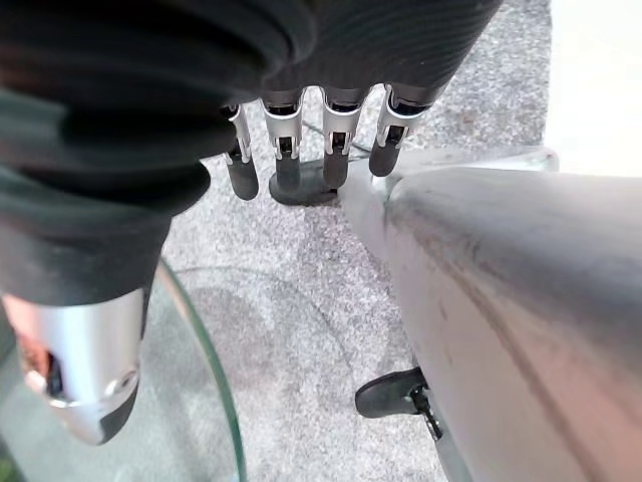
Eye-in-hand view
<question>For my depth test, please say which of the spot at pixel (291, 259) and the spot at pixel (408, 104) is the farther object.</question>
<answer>the spot at pixel (291, 259)</answer>
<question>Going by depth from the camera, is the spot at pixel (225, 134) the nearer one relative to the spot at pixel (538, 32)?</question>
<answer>yes</answer>
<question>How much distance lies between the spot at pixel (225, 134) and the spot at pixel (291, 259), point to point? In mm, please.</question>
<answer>507 mm</answer>
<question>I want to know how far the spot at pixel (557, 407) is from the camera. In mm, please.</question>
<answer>67 mm</answer>
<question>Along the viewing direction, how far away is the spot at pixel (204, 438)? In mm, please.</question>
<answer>645 mm</answer>
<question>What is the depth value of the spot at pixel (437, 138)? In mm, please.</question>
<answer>530 mm</answer>
